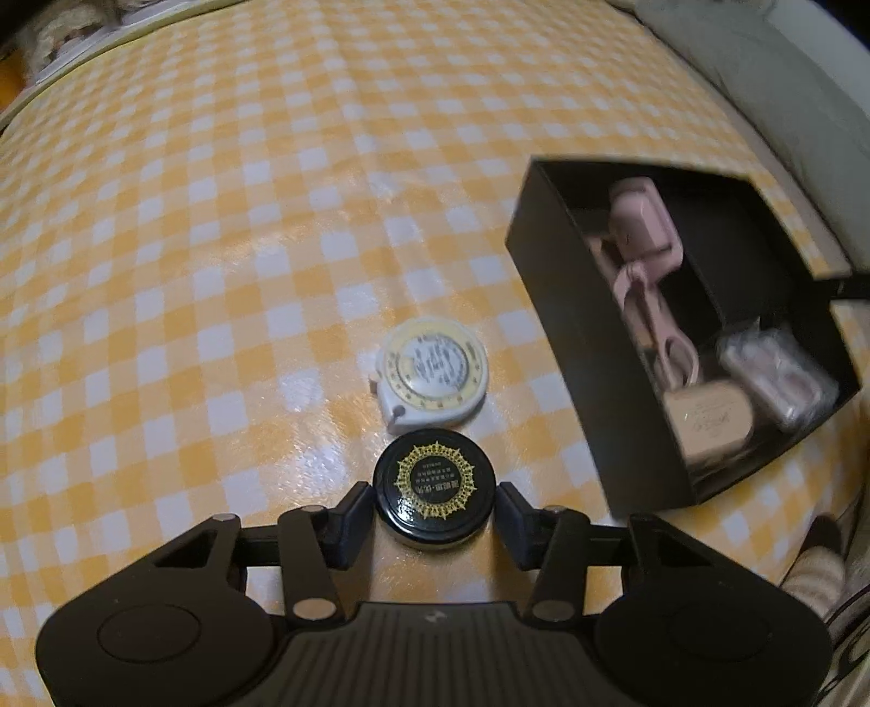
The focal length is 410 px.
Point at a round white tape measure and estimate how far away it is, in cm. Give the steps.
Pixel: (430, 377)
Endpoints: (371, 382), (488, 364)
Size in the image = sqrt((488 - 371)^2 + (382 - 364)^2) = 118 px
Physical size: about 5.3 cm
Distance = focal length * physical size / size in the image = 410 * 5.3 / 118 = 18.4 cm
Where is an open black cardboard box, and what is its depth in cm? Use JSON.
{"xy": [592, 375], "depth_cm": 17.6}
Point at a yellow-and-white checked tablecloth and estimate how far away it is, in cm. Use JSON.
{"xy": [228, 228], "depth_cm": 20.1}
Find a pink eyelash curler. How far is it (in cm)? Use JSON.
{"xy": [644, 272], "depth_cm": 18.5}
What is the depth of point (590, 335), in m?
0.169
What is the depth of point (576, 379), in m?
0.191
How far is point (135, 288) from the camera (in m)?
0.181
